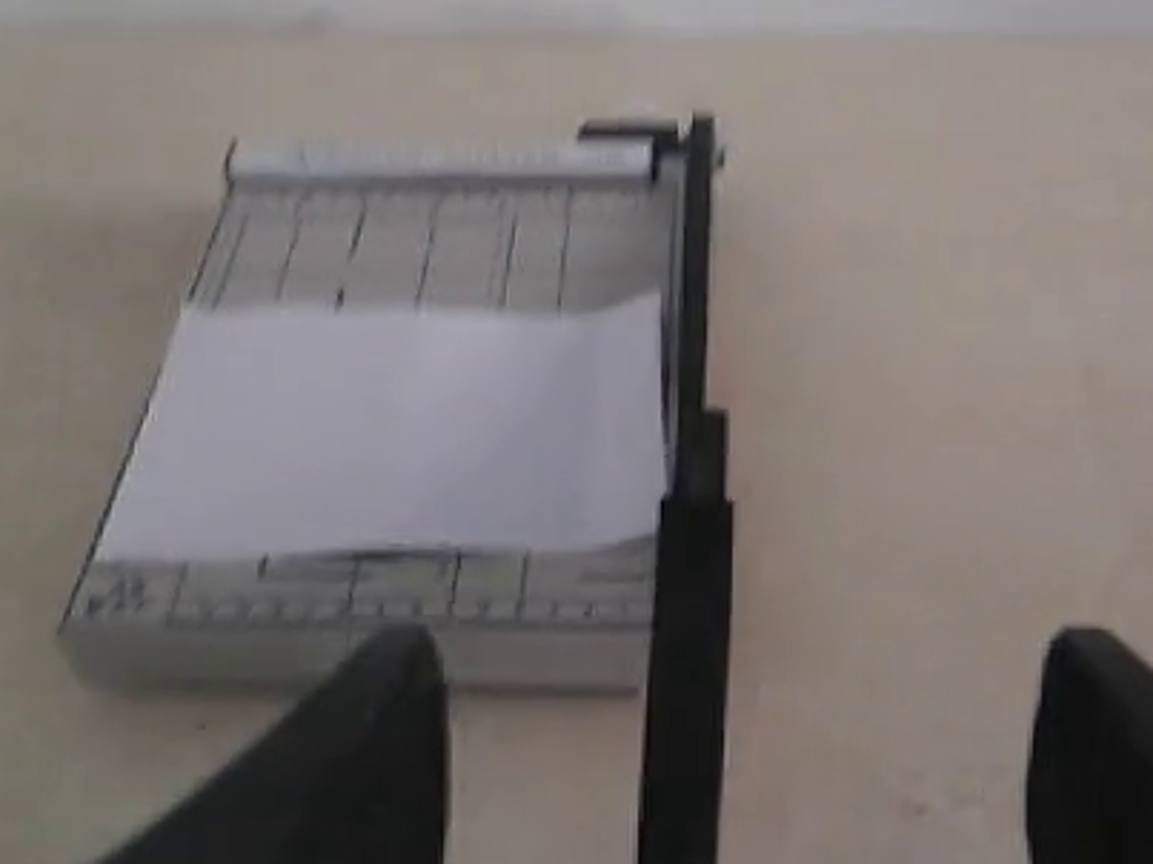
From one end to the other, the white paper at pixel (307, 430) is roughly 16.8 centimeters.
